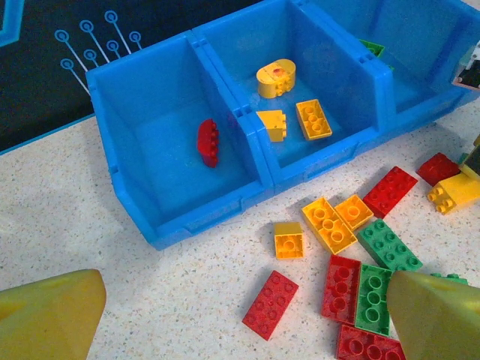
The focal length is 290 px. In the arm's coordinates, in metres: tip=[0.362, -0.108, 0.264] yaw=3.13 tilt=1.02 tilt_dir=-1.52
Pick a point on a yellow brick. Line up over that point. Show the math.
Yellow brick: pixel (287, 232)
Where the gripper would land: (268, 332)
Error right in the image: about 0.025 m
Error up in the image: about 0.099 m
Image right, in the arm's axes = (cos(yaw), sin(yaw)) = (cos(3.13), sin(3.13)) = (-1.000, 0.012)
Image up, in the arm's axes = (-sin(yaw), cos(yaw)) = (-0.012, -1.000)
Move = error right * image right + error up * image up = 0.025 * (-1.000, 0.012) + 0.099 * (-0.012, -1.000) = (-0.026, -0.099) m
New position = tip + move = (0.362, -0.108) + (-0.026, -0.099) = (0.336, -0.207) m
Distance to move = sqrt((-0.026)^2 + (-0.099)^2) = 0.102 m
Lined up before moving (within 0.02 m)? 0.102 >= 0.02, so no
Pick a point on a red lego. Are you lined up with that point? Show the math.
Red lego: pixel (262, 318)
Where the gripper would land: (268, 332)
Error right in the image: about -0.006 m
Error up in the image: about 0.013 m
Image right, in the arm's axes = (cos(yaw), sin(yaw)) = (cos(3.13), sin(3.13)) = (-1.000, 0.012)
Image up, in the arm's axes = (-sin(yaw), cos(yaw)) = (-0.012, -1.000)
Move = error right * image right + error up * image up = -0.006 * (-1.000, 0.012) + 0.013 * (-0.012, -1.000) = (0.006, -0.013) m
New position = tip + move = (0.362, -0.108) + (0.006, -0.013) = (0.368, -0.121) m
Distance to move = sqrt(0.006^2 + (-0.013)^2) = 0.014 m
Lined up (within 0.02 m)? 0.014 < 0.02, so yes
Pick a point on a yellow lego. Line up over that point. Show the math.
Yellow lego: pixel (328, 228)
Where the gripper would land: (268, 332)
Error right in the image: about 0.074 m
Error up in the image: about 0.109 m
Image right, in the arm's axes = (cos(yaw), sin(yaw)) = (cos(3.13), sin(3.13)) = (-1.000, 0.012)
Image up, in the arm's axes = (-sin(yaw), cos(yaw)) = (-0.012, -1.000)
Move = error right * image right + error up * image up = 0.074 * (-1.000, 0.012) + 0.109 * (-0.012, -1.000) = (-0.075, -0.108) m
New position = tip + move = (0.362, -0.108) + (-0.075, -0.108) = (0.287, -0.216) m
Distance to move = sqrt((-0.075)^2 + (-0.108)^2) = 0.131 m
Lined up before moving (within 0.02 m)? 0.131 >= 0.02, so no
